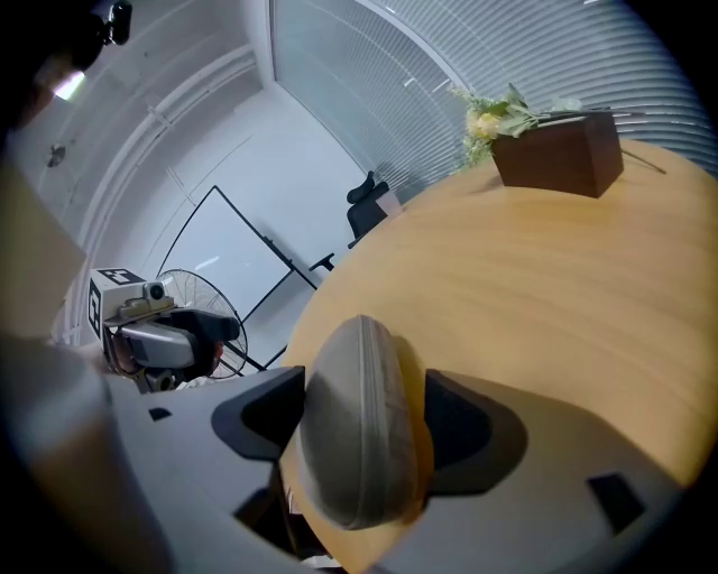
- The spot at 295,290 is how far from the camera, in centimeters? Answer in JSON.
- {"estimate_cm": 152.8}
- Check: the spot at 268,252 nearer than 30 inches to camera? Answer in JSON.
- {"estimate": false}
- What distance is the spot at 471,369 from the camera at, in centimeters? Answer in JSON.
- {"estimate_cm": 10.4}
